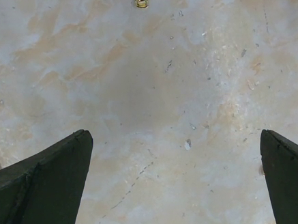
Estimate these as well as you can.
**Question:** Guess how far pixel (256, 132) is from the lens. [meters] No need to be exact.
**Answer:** 0.24 meters

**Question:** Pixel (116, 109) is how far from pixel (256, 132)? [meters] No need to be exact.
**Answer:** 0.12 meters

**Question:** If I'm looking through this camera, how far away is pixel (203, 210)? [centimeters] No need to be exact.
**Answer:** 25 centimeters

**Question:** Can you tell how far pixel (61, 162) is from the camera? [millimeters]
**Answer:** 116 millimeters

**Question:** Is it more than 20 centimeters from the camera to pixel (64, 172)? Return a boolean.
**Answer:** false

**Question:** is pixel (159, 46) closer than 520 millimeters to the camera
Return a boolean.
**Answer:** true

